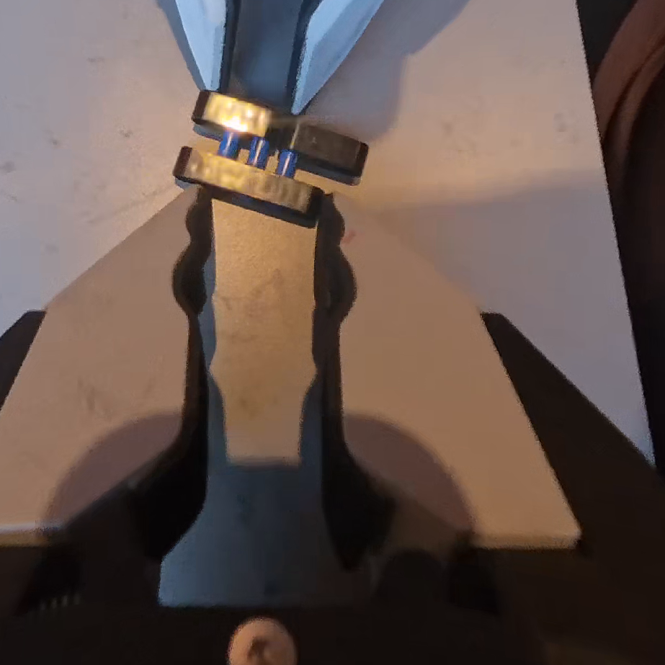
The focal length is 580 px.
<question>Are the camera and the black beam at pixel (247,186) separated by more than 330 mm?</question>
<answer>no</answer>
<question>What is the distance between the camera and the spot at (507,179) in millimetres? A rough figure will do. Use a full sentence.</question>
<answer>The distance between the lens and the spot at (507,179) is 163 mm.</answer>
<question>In this picture, how far from the camera is the spot at (322,364) in millimetres? A rough figure will do. Use a full sentence.</question>
<answer>The z-distance from the camera to the spot at (322,364) is 153 mm.</answer>
